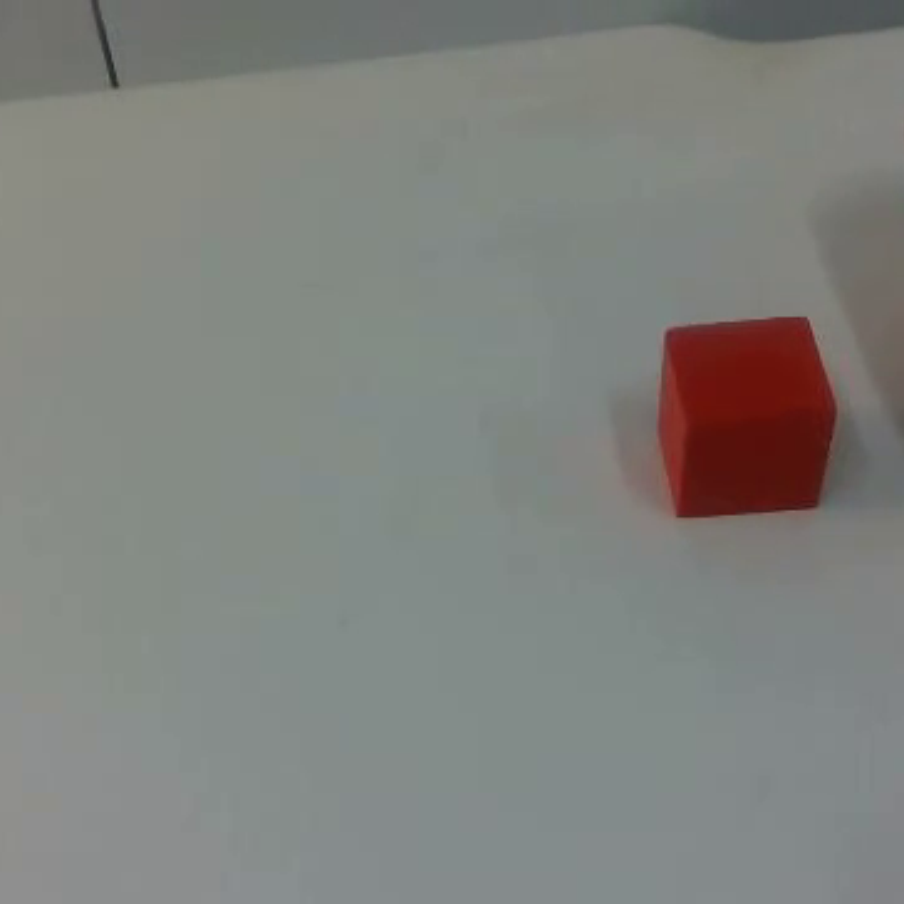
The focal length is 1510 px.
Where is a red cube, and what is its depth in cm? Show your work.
Position in the image: (744, 390)
Endpoints: (740, 323), (752, 511)
Apparent span = √((752 - 740)² + (511 - 323)²) = 188 px
Real span ≈ 6.5 cm
Distance = focal length · real span / apparent span = 1510 · 6.5 / 188 = 52.2 cm
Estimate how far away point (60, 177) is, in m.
0.712
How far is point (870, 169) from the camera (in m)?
0.669
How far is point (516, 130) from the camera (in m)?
0.709
